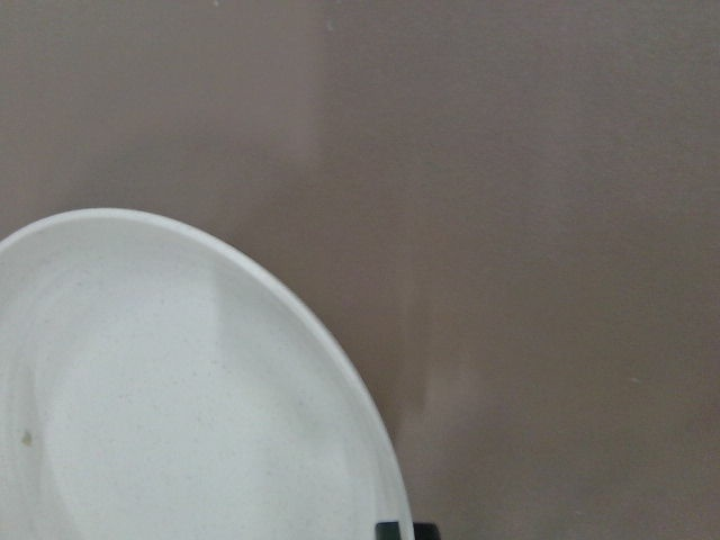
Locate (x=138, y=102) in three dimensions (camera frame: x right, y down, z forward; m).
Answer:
(-0.100, -0.074, 0.233)

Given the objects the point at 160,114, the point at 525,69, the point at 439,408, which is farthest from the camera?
the point at 160,114

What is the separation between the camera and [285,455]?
0.628 ft

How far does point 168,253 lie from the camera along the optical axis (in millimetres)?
190

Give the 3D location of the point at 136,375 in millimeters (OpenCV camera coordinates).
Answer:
(-89, 42, 205)

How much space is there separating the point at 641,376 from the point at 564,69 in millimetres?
109

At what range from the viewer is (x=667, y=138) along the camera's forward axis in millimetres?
168

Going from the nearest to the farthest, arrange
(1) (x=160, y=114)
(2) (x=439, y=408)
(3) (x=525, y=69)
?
(3) (x=525, y=69) → (2) (x=439, y=408) → (1) (x=160, y=114)

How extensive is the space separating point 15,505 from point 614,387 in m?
0.248

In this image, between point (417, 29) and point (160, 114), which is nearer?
point (417, 29)

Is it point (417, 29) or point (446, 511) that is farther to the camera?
point (446, 511)

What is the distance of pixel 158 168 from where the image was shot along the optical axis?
23.3cm

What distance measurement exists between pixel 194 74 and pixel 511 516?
0.221 m

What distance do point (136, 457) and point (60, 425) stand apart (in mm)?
39

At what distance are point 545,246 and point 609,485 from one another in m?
0.090

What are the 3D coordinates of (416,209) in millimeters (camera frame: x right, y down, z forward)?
(21, -22, 197)

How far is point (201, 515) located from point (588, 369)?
157 mm

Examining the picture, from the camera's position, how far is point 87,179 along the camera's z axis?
249 millimetres

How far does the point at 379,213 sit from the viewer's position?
7.94 inches

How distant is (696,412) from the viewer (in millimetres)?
176

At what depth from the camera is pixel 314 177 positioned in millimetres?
209

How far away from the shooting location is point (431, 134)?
0.192m

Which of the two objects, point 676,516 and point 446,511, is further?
point 446,511
